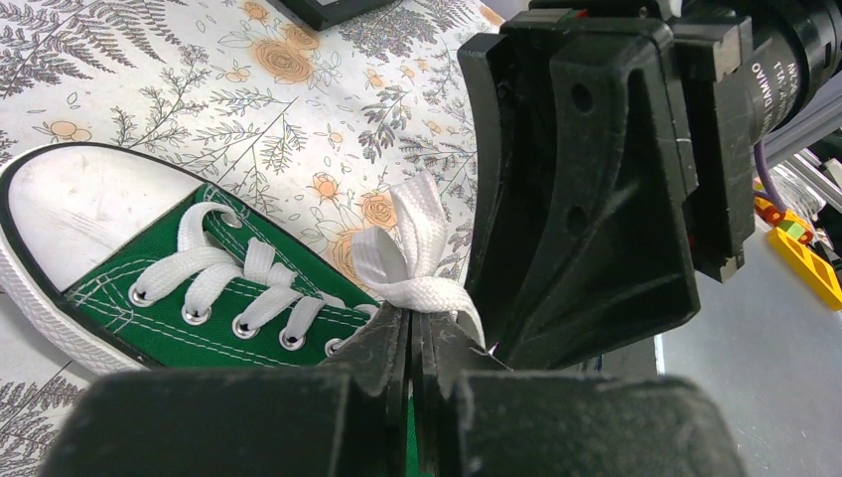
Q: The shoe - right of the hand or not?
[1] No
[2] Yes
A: 1
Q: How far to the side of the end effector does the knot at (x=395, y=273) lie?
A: 6 mm to the left
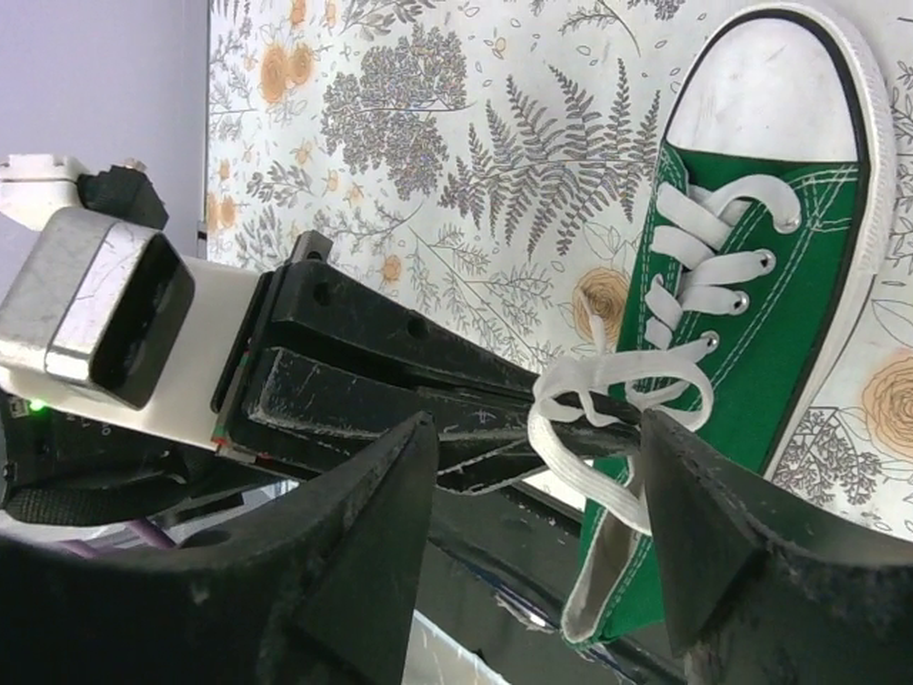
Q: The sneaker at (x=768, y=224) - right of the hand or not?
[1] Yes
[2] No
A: 1
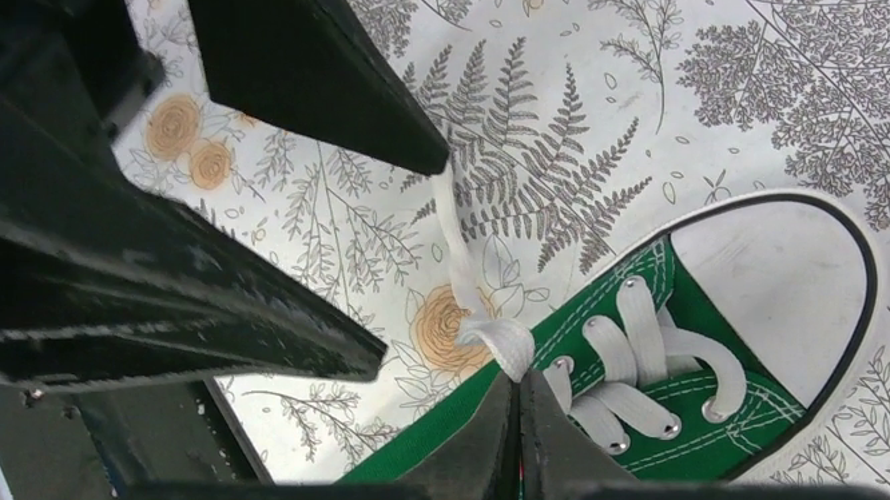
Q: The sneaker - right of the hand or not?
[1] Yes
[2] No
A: 1
